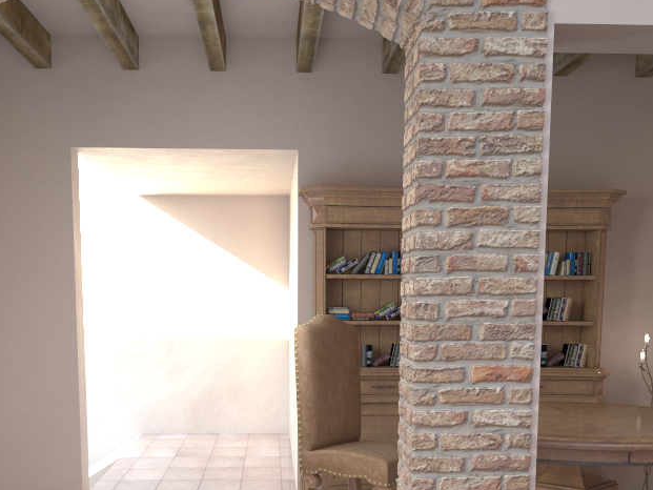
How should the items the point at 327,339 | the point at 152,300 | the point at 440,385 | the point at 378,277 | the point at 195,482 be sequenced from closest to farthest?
the point at 440,385 → the point at 327,339 → the point at 378,277 → the point at 195,482 → the point at 152,300

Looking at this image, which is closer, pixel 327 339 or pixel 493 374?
pixel 493 374

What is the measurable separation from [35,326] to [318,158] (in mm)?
2098

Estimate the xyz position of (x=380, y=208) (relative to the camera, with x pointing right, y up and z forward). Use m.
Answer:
(0.33, 0.21, 6.01)

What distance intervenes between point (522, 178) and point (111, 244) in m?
6.30

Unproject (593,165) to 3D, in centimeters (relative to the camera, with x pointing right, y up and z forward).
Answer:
(171, 49, 637)

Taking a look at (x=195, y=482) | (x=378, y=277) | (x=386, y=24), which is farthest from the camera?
(x=195, y=482)

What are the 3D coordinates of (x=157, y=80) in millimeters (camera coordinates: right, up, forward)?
(-1051, 991, 6233)

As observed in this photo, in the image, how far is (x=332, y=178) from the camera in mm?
6268

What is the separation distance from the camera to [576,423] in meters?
4.46

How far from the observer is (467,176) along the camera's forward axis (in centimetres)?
336

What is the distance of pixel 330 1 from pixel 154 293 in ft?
19.1

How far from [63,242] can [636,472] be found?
406 centimetres

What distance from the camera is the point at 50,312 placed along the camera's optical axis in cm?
612

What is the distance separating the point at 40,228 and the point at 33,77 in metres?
0.91

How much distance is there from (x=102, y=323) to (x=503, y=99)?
6.38m

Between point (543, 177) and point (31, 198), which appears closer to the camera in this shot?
point (543, 177)

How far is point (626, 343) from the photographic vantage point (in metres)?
6.33

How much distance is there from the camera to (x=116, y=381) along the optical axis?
29.5 ft

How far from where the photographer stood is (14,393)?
608 centimetres

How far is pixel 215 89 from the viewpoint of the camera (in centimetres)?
625

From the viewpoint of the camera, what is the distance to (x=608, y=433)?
412 cm

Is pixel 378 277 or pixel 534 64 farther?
pixel 378 277
